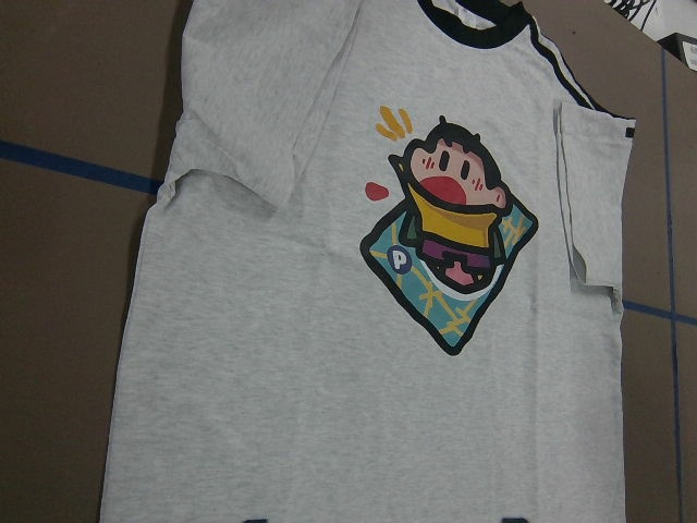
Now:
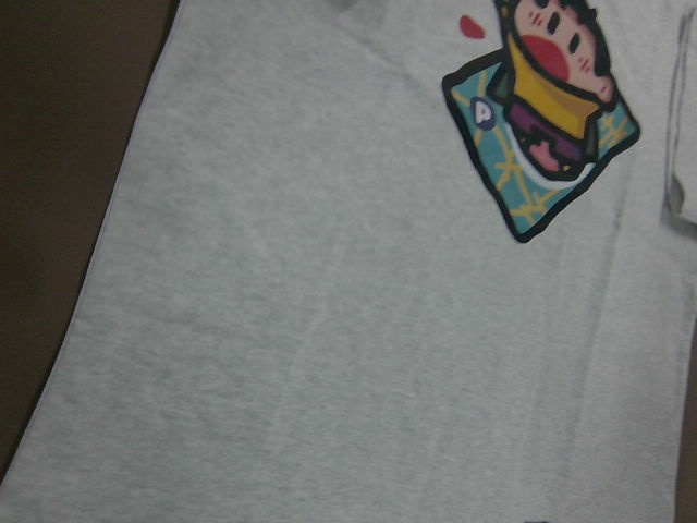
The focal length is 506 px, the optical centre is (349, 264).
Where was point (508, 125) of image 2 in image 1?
[422, 261]
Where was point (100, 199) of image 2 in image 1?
[96, 449]
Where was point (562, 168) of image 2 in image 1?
[476, 278]
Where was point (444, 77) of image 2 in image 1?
[362, 241]
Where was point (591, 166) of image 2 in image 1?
[501, 267]
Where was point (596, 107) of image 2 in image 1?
[494, 215]
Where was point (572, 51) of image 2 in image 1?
[464, 177]
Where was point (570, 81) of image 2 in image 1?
[467, 202]
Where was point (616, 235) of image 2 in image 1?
[536, 318]
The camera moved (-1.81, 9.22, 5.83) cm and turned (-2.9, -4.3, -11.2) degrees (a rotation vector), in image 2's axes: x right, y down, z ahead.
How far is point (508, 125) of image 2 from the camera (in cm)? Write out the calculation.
Match in image 1: (422, 261)
Lens distortion: small
Corrected for the turn = (422, 261) rotated by (2.9, 4.3, 11.2) degrees = (463, 253)
Disparity in y = 253 - 125 = 128 px
Pixels from centre = 253 - 264 = -11 px
Depth = (focal length * move down - pixels from centre * move ahead) / disparity = (506 * 9.22 - (-11) * 5.83) / 128 = (4665.32 - (-64.13)) / 128 = 4729.45 / 128 = 36.9 cm
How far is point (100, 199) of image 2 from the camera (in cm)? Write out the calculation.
Match in image 1: (96, 449)
Lens distortion: small
Corrected for the turn = (96, 449) rotated by (2.9, 4.3, 11.2) degrees = (118, 369)
Disparity in y = 369 - 199 = 170 px
Pixels from centre = 369 - 264 = 105 px
Depth = (focal length * move down - pixels from centre * move ahead) / disparity = (506 * 9.22 - 105 * 5.83) / 170 = (4665.32 - 612.15) / 170 = 4053.17 / 170 = 23.8 cm
